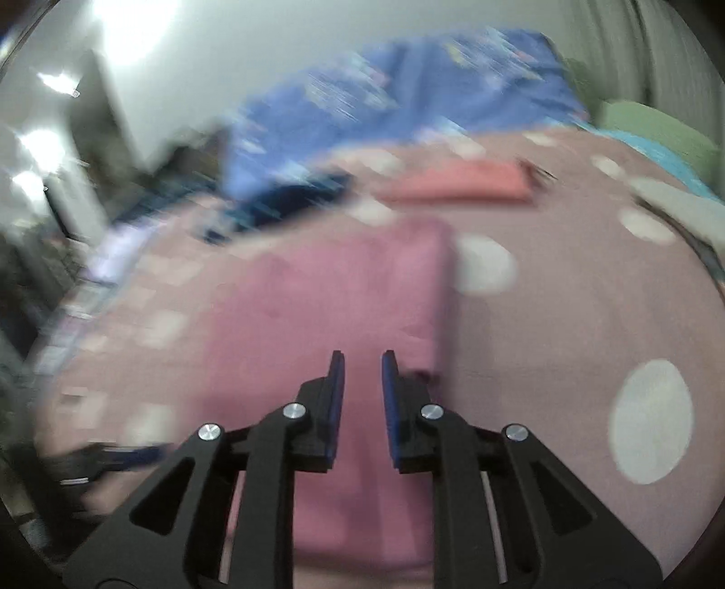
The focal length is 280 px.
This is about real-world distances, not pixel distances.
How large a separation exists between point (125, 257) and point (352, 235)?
889mm

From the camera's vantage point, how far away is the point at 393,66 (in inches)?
31.52

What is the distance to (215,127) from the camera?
1.061 meters

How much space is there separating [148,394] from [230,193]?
3.218 feet

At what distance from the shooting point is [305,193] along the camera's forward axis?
0.445 m

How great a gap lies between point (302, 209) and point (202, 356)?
28.9 centimetres

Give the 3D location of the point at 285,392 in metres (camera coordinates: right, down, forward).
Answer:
(-0.052, 0.071, 0.174)

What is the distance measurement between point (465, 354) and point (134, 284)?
2.737 ft

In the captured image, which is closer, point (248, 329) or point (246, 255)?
point (248, 329)

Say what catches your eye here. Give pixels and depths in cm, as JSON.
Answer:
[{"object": "pink garment", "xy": [326, 299], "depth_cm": 23.1}]

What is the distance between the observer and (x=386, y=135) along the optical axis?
889 millimetres

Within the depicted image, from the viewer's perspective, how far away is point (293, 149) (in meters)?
0.994

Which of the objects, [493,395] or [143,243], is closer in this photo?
[493,395]

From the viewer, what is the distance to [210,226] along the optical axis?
0.567 metres

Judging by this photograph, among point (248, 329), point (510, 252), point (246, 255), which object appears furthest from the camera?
point (246, 255)

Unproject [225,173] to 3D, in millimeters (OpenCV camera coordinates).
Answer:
(-603, -503, 1051)

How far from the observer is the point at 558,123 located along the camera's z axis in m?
0.654

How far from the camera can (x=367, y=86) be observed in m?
0.850
